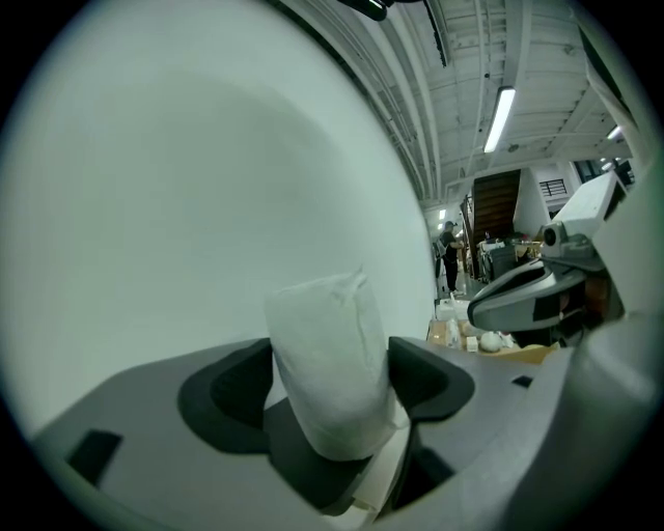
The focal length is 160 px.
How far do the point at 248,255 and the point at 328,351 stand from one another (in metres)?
0.092

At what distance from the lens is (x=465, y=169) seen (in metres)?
2.075

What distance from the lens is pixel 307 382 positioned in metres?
0.068

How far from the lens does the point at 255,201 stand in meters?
0.124

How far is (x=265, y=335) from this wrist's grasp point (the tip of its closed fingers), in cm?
6.2

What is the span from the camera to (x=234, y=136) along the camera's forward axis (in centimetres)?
10.9

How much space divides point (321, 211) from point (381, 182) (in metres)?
0.432

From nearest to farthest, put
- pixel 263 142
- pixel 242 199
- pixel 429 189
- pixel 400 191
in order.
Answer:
pixel 242 199 < pixel 263 142 < pixel 400 191 < pixel 429 189

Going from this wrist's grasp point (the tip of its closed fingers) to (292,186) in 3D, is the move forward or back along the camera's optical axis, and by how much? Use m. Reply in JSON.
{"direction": "forward", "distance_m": 0.052}

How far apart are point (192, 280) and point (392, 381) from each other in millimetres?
136

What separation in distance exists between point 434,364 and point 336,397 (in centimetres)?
5.0

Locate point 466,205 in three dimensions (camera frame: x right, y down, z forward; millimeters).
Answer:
(3844, -1674, 3569)

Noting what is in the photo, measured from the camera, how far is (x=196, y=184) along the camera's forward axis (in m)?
0.085

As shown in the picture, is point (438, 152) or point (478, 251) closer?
point (438, 152)

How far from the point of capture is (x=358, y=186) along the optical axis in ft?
1.055

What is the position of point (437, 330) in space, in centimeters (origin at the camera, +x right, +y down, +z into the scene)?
(76.9, 49.5, 98.3)

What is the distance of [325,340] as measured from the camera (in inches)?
2.69

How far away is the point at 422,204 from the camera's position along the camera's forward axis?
10.922 feet

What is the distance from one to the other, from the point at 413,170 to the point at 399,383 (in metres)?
2.752

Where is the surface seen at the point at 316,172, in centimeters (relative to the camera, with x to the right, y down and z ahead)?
(-2.3, -13.0, 20.4)

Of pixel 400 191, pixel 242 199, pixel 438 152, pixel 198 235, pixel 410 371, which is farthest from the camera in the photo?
pixel 438 152

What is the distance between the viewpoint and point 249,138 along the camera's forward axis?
0.122 metres

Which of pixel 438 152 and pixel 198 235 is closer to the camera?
pixel 198 235

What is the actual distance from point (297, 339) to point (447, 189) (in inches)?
152.08

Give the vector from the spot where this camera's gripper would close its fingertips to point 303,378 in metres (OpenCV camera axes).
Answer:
(-0.023, 0.005, -0.041)

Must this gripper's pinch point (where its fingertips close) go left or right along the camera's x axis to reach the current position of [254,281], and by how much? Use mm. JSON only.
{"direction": "left", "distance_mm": 70}
